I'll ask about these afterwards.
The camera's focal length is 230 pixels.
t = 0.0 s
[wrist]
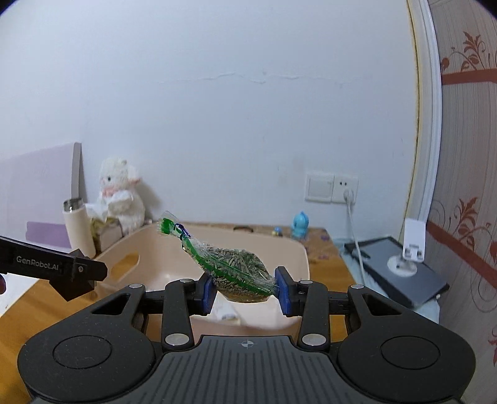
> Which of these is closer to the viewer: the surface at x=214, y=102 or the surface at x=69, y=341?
The surface at x=69, y=341
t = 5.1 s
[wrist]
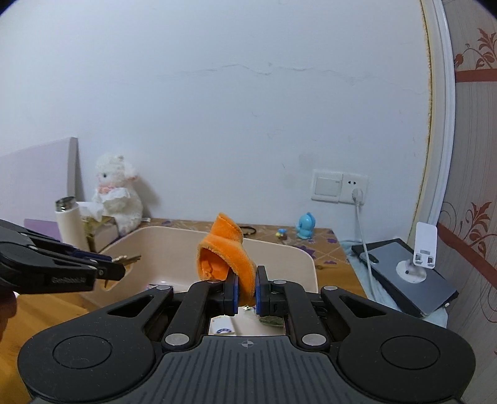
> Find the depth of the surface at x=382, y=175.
61.9 cm
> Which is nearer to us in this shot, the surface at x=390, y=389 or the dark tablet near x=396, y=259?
The surface at x=390, y=389
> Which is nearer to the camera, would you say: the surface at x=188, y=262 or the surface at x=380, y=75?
The surface at x=188, y=262
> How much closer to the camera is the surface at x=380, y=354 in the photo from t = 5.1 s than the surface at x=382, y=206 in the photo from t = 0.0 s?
65.8 cm
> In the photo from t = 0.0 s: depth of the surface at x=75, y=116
61.7 cm
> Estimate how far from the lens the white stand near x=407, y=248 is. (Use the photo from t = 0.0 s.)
49.4 cm
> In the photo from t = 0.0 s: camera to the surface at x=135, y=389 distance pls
3.6 cm
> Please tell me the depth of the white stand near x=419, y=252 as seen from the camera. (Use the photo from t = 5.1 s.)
45.1 cm
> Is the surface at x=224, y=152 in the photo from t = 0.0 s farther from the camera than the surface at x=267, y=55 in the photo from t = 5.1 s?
Yes
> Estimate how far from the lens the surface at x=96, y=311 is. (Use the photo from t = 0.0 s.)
6.7 cm
